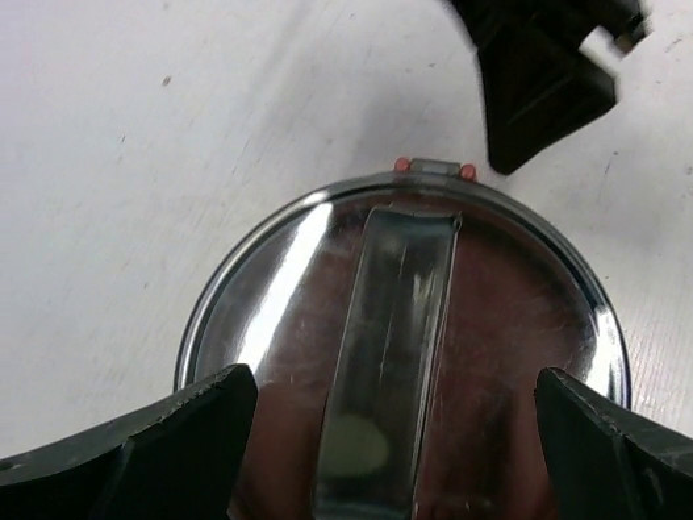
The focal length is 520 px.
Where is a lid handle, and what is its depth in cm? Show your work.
Pixel: (382, 391)
Opposite edges: (333, 384), (429, 399)
Size in pixels = √((429 - 333)² + (399 - 384)²) = 97 px
True size ≈ 2.4 cm
Depth = focal length · true size / size in pixels = 520 · 2.4 / 97 = 12.9 cm
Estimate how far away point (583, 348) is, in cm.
16.4
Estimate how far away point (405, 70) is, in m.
0.376
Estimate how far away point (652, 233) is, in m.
0.330
